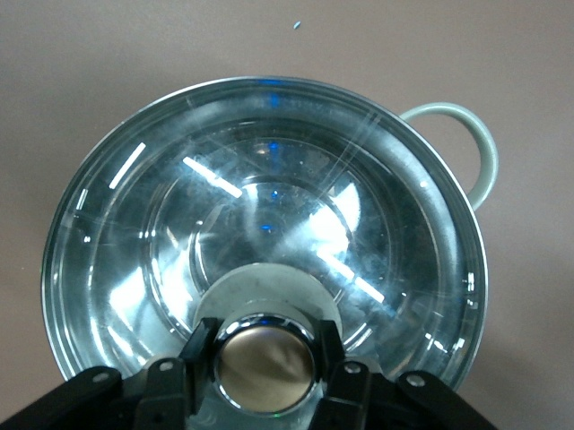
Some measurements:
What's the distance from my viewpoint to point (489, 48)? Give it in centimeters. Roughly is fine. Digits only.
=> 30
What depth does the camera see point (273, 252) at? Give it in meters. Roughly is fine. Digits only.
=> 0.23
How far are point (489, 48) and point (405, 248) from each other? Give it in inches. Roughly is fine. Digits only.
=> 8
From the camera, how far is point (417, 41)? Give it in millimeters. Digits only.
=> 295
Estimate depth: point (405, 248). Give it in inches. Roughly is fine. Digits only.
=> 8
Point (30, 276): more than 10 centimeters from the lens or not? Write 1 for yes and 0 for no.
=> 1
